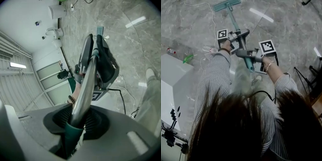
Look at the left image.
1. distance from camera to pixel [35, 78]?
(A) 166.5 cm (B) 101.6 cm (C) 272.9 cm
(C) 272.9 cm
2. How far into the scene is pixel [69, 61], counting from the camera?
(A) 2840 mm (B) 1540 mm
(A) 2840 mm
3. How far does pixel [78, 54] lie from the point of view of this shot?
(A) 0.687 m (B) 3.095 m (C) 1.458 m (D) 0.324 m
(C) 1.458 m
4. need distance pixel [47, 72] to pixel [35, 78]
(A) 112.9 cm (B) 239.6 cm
(A) 112.9 cm
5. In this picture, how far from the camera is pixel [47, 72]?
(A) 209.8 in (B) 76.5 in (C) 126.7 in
(C) 126.7 in
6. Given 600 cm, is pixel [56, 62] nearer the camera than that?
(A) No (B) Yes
(B) Yes
